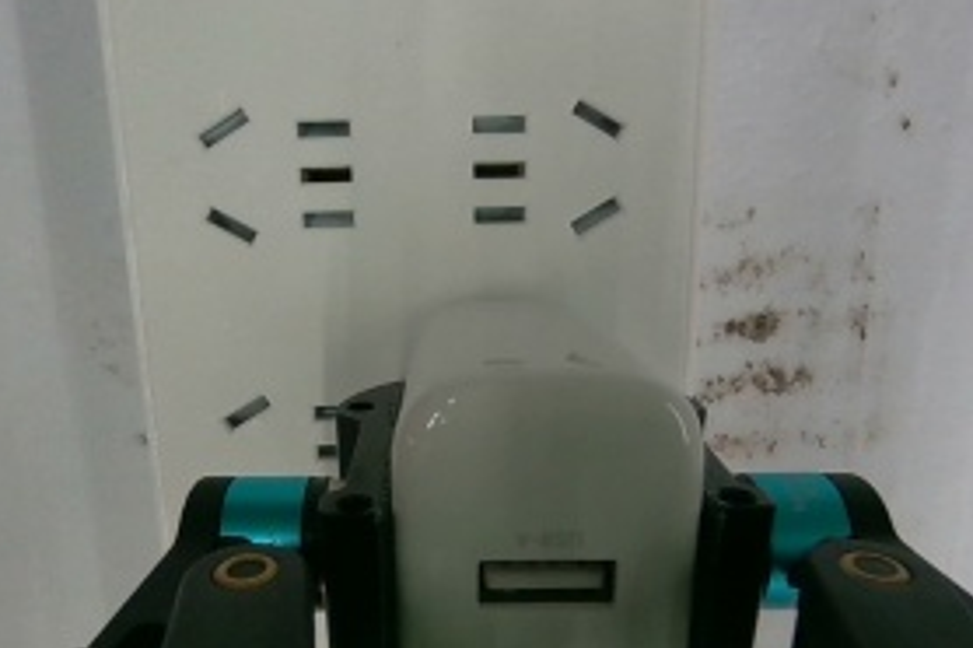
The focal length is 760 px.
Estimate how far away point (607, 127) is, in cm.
11.0
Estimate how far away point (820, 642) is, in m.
0.068
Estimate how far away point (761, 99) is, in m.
0.136
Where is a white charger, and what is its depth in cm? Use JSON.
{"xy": [551, 443], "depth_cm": 7.3}
